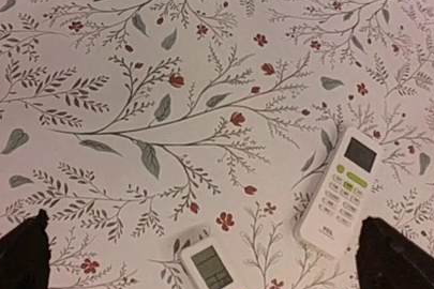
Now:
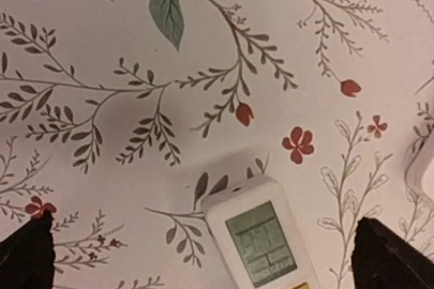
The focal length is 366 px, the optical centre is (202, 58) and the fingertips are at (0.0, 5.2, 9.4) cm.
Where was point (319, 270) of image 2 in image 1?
out of view
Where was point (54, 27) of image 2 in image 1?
[92, 170]
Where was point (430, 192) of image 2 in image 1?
[308, 238]
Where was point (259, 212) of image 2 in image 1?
[207, 252]
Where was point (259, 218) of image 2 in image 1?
[208, 255]
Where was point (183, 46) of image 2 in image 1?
[160, 177]
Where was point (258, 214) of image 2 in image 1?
[207, 253]
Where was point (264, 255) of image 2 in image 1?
[213, 275]
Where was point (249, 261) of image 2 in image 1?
[206, 279]
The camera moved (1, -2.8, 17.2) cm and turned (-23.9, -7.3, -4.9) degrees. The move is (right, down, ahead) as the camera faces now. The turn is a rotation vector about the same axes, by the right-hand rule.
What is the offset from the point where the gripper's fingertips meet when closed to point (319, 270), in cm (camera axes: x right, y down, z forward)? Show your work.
Match in image 1: out of view, so can't triangulate
Estimated depth ≈ 16.2 cm
Right of the camera ≈ 6.1 cm
Down from the camera ≈ 11.0 cm
Offset = (right, down, depth) − fingertips = (6.1, 11.0, 16.2) − (0.0, 5.2, 9.4) = (6.1, 5.8, 6.8) cm
Between the fingers? no
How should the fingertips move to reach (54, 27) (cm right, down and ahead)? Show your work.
Match in image 1: (92, 170)
Lens distortion: large, but it has little effect on this depth
Corrected for the turn = (92, 170) rotated by (23.9, 7.3, 4.9) degrees = (142, 6)
Shift in x = 142 − 54 = 88 px
Pixels from centre = 142 − 202 = -60 px
Depth = (focal length × move right − pixels from centre × move ahead) ÷ shift = (366 × 1 − (-60) × 17.2) ÷ 88 = (366 − (-1032)) ÷ 88 = 1398 ÷ 88 = 15.9 cm
Right of the camera ≈ -6.8 cm
Down from the camera ≈ -1.4 cm
Offset = (right, down, depth) − fingertips = (-6.8, -1.4, 15.9) − (0.0, 5.2, 9.4) = (-6.8, -6.6, 6.5) cm
Between the fingers? no
